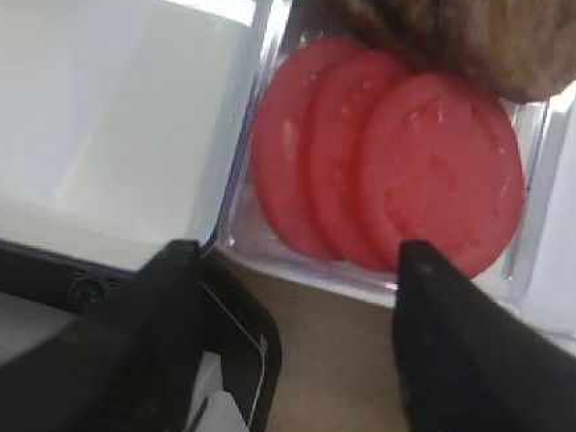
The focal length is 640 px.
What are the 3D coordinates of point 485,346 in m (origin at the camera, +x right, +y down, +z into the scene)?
(0.024, 0.016, 0.080)

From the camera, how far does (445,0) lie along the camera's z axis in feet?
0.69

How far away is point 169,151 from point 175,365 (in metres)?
0.17

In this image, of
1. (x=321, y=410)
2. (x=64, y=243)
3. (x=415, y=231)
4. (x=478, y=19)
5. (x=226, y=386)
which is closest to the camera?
(x=478, y=19)

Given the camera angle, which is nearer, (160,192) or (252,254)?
(252,254)

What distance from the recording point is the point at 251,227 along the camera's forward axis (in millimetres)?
223

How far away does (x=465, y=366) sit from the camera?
8.0 cm

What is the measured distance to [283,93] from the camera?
21.4 centimetres

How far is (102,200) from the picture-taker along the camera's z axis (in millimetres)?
263

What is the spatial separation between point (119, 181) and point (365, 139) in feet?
0.34

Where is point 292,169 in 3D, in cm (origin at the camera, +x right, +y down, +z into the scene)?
(0.2, -1.6, 21.7)

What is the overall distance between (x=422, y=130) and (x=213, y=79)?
3.48 inches

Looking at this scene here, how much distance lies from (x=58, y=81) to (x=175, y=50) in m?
0.05

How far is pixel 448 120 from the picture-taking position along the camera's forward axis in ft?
0.79

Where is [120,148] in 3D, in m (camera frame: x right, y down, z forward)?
(-0.068, -0.027, 0.262)

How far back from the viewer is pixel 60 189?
0.26 metres

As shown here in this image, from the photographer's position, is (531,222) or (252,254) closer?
(252,254)

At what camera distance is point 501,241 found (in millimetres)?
254

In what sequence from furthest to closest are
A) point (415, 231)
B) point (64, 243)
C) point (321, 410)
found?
point (321, 410), point (64, 243), point (415, 231)

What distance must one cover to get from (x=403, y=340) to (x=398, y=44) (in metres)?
0.15

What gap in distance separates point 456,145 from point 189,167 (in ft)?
0.35

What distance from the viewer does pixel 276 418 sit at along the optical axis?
1008 millimetres

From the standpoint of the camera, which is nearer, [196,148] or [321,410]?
[196,148]
